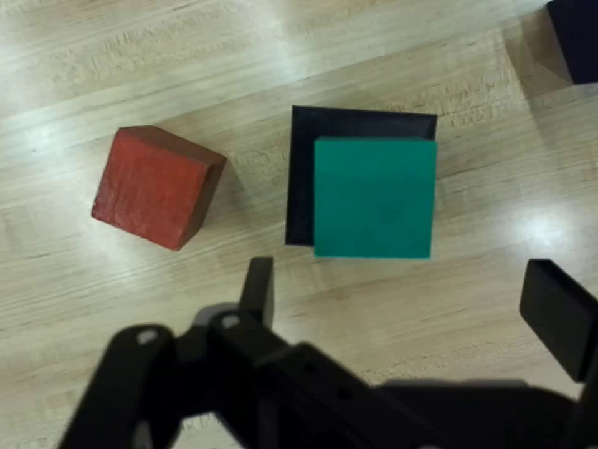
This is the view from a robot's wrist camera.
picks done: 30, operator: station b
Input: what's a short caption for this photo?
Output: gripper above colored blocks on a wooden table
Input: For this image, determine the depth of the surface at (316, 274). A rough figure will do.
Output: 30 cm
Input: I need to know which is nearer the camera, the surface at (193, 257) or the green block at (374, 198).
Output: the green block at (374, 198)
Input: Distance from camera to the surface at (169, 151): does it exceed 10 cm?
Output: yes
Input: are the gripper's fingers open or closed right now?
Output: the gripper's fingers are open, with a wide gap between them.
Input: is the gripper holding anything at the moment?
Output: no, it's empty
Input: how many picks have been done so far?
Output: 30 picks
